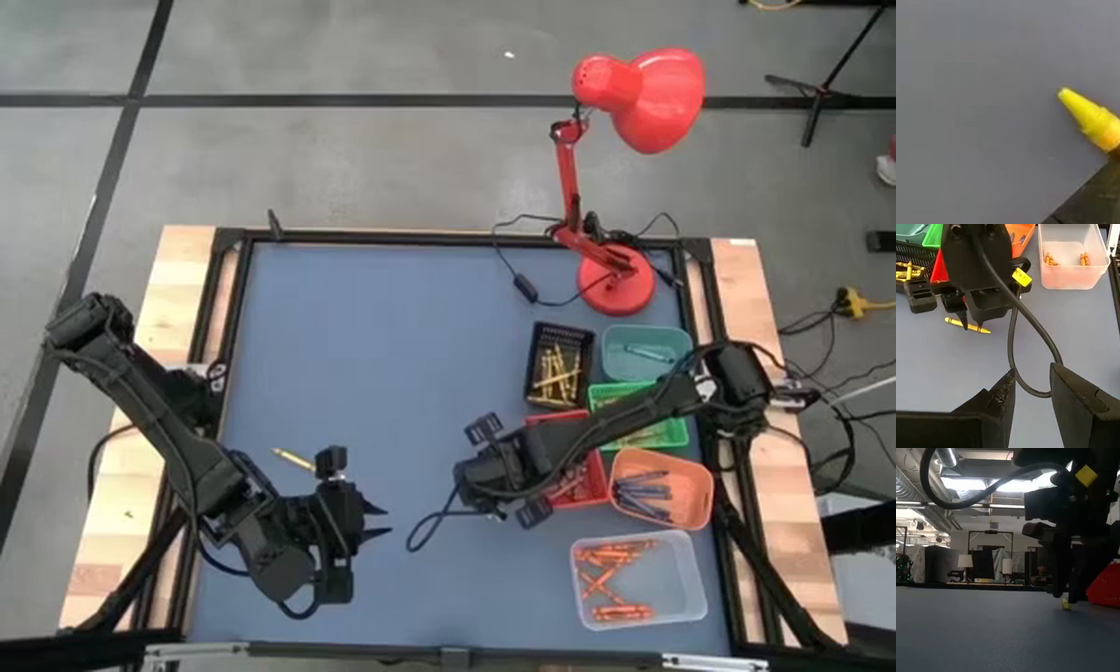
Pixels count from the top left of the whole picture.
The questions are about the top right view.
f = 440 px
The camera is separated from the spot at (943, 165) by 12.0 cm.
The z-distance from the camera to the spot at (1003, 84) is 11.4 cm.
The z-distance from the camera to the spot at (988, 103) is 11.5 cm.
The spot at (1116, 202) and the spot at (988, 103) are 4.8 cm apart.
